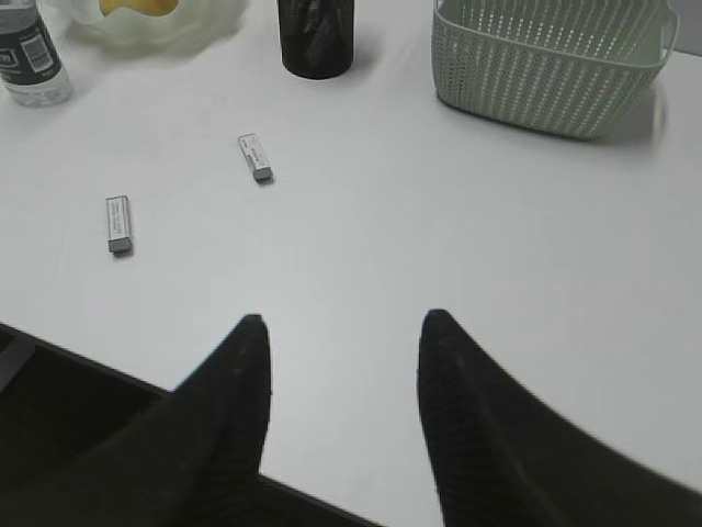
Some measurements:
Of pixel x=577, y=377 and pixel x=539, y=489, the one with the larger depth is pixel x=577, y=377.
The scene depth at pixel x=137, y=116 is 49.1 cm.
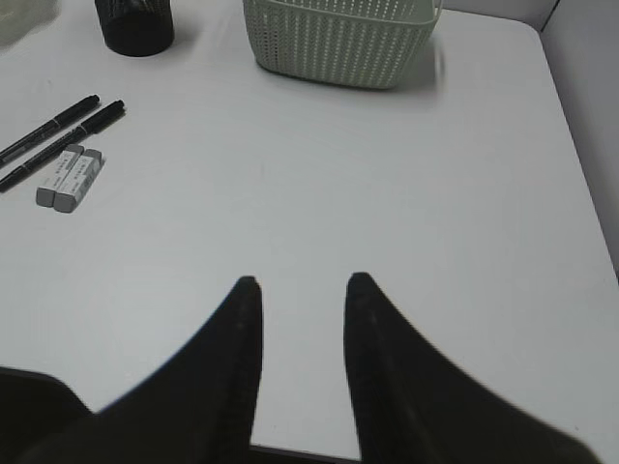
Of pixel x=418, y=107 and pixel x=393, y=446, the one with the larger depth is pixel x=418, y=107.
The scene depth at pixel x=566, y=321 is 36.2 cm.
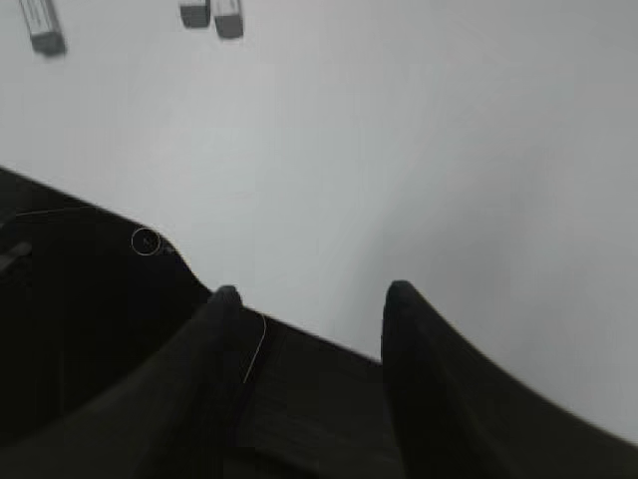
Of pixel x=108, y=421 and pixel x=416, y=162, the one with the larger depth is pixel x=416, y=162.
The scene depth at pixel x=193, y=354 is 8.5 cm.
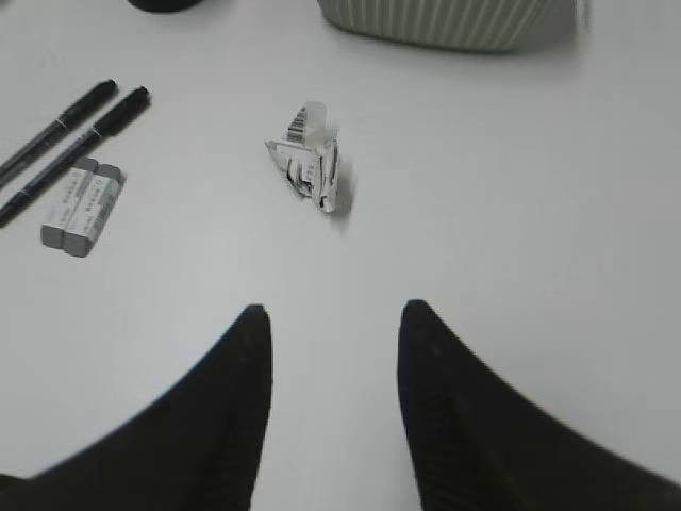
Of pixel x=552, y=295 and pixel x=655, y=52, the one with the larger depth is pixel x=655, y=52.
The scene depth at pixel x=101, y=286 is 31.5 cm.
